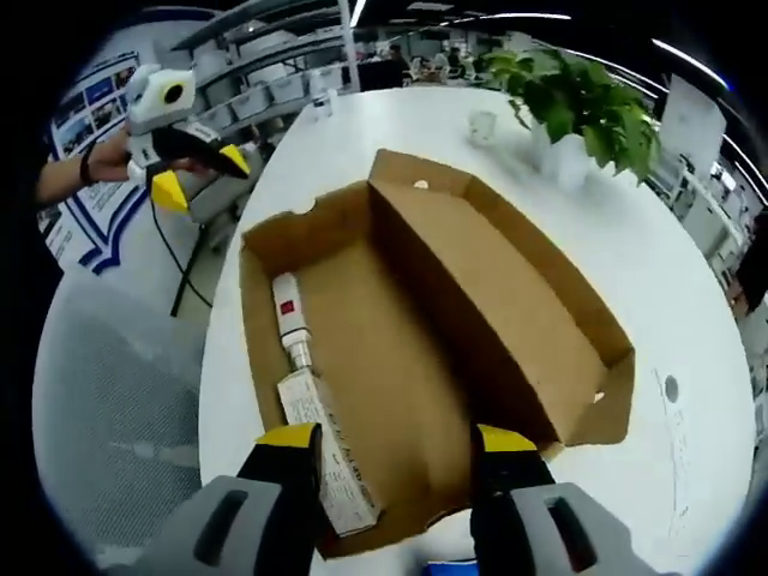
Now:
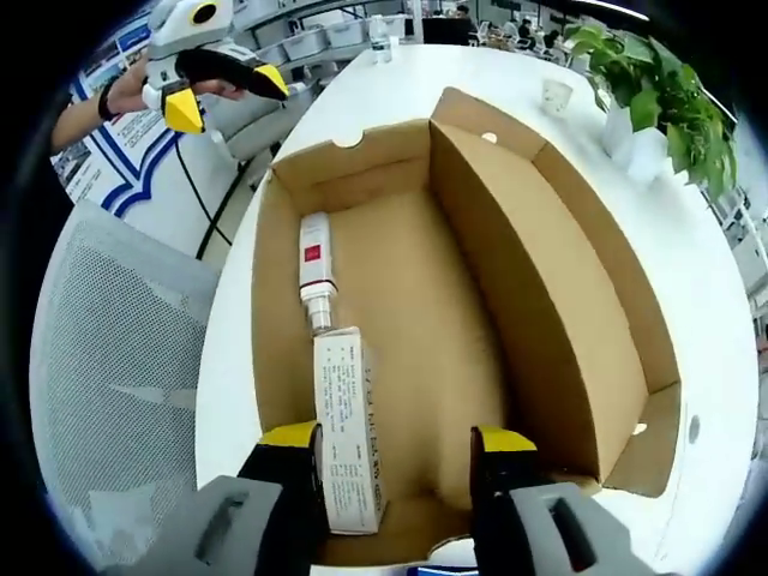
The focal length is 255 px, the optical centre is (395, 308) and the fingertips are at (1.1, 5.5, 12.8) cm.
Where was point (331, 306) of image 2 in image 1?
[310, 349]
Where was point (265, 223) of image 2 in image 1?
[245, 288]
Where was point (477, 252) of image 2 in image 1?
[420, 286]
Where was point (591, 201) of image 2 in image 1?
[520, 222]
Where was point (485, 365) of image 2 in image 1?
[444, 376]
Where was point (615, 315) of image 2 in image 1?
[558, 314]
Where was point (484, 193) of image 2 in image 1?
[417, 241]
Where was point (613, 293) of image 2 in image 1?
[554, 296]
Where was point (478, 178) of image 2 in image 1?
[411, 228]
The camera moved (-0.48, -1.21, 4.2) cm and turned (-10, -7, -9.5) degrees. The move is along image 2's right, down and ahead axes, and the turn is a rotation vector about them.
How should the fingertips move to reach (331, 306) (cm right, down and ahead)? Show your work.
Match in image 1: (310, 349)
Lens distortion: too large to triangulate
Depth by eye: about 19.8 cm
Right of the camera = (x - centre x) * depth / focal length = (331 - 395) * 19.8 / 255 = -5.0 cm
Down from the camera = (y - centre y) * depth / focal length = (306 - 308) * 19.8 / 255 = -0.2 cm
From the fingertips = (right, down, depth) - fingertips = (-5.0, -0.2, 19.8) - (1.1, 5.5, 12.8) = (-6.1, -5.7, 7.0) cm
Between the fingers? no
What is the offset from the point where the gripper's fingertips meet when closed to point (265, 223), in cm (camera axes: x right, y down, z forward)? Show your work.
Match in image 1: (245, 288)
Lens distortion: too large to triangulate
Depth by eye: about 16.3 cm
Right of the camera: about -9.6 cm
Down from the camera: about -6.3 cm
From the fingertips = (right, down, depth) - fingertips = (-9.6, -6.3, 16.3) - (1.1, 5.5, 12.8) = (-10.7, -11.8, 3.5) cm
Between the fingers? no
